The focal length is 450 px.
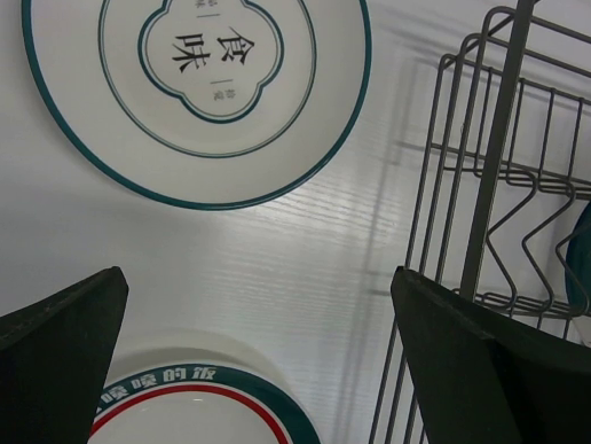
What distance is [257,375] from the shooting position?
287mm

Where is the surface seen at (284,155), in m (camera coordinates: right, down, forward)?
(-0.007, -0.042, 0.285)

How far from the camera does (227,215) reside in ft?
0.940

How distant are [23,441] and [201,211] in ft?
0.661

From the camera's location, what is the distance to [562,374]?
0.204ft

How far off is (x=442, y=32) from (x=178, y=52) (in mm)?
191

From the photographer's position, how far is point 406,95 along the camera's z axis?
0.322 meters

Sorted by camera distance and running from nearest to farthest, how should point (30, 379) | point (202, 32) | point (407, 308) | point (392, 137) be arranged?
point (30, 379) → point (407, 308) → point (202, 32) → point (392, 137)

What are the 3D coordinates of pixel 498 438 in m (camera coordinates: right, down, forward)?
(0.036, 0.038, 0.080)

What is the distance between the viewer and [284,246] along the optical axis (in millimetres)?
301

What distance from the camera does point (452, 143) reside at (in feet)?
1.108

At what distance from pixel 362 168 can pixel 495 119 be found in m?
0.105

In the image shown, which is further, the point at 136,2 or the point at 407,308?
the point at 136,2

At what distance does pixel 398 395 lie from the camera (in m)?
0.340

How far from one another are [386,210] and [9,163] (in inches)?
9.48

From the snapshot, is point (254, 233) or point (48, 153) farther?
point (254, 233)

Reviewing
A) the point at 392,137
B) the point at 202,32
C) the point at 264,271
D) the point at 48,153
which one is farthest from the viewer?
the point at 392,137

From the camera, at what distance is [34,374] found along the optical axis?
0.090m

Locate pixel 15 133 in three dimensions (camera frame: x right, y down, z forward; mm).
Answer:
(-156, -49, 242)

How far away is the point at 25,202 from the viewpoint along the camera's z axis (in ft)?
0.810

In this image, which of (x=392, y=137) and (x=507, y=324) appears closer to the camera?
(x=507, y=324)

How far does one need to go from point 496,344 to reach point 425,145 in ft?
0.874

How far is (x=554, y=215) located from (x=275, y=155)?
0.246m
